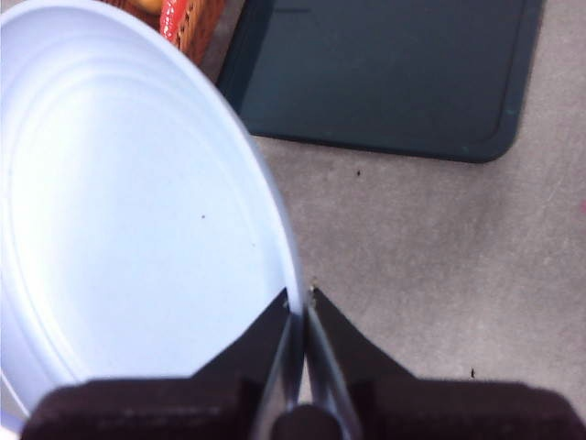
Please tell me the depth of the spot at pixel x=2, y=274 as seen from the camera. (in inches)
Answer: about 7.8 inches
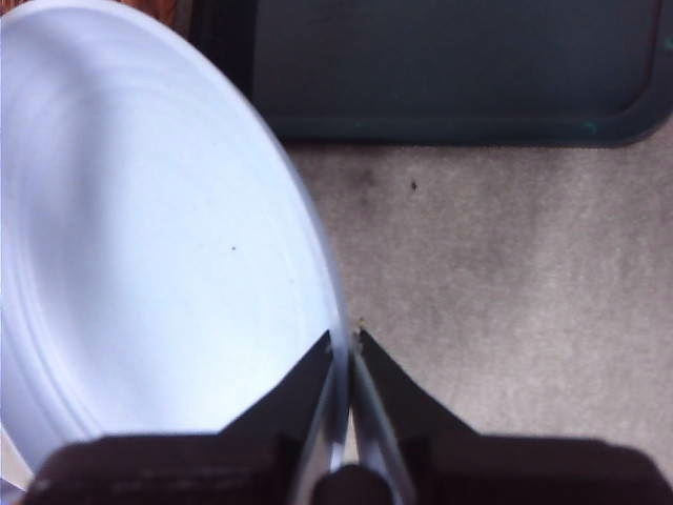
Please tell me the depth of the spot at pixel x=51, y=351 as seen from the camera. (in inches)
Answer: about 7.9 inches
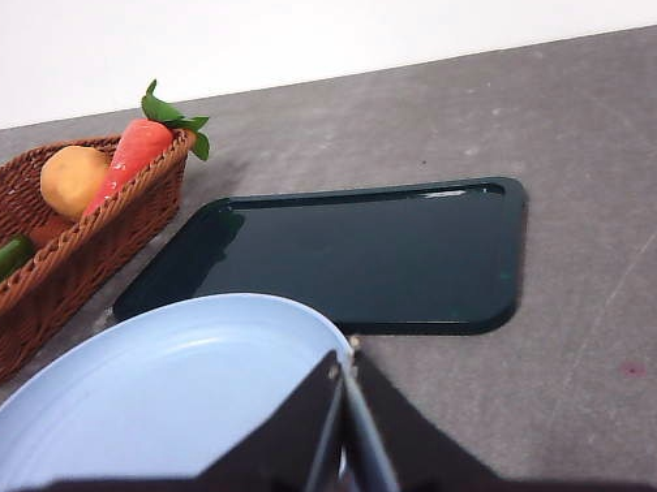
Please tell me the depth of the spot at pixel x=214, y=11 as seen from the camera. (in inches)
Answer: about 29.8 inches
